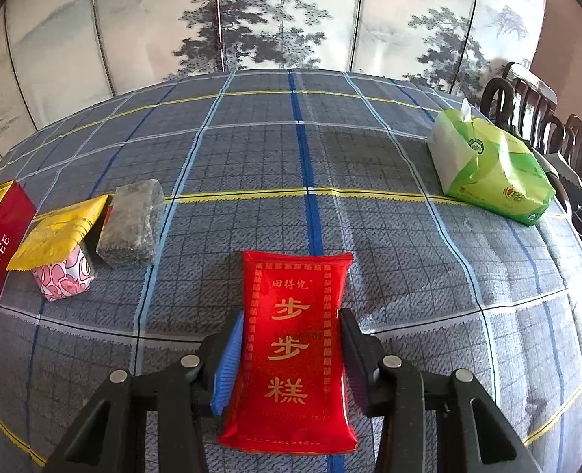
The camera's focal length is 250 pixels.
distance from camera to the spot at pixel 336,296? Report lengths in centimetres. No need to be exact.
12 centimetres
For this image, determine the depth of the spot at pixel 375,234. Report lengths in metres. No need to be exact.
0.16 metres
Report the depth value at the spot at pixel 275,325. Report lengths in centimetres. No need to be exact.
11 centimetres
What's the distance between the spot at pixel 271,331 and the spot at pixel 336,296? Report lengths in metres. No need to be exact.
0.04 metres
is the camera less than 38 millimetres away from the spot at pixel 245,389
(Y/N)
N
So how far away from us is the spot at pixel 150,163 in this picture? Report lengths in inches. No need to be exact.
8 inches
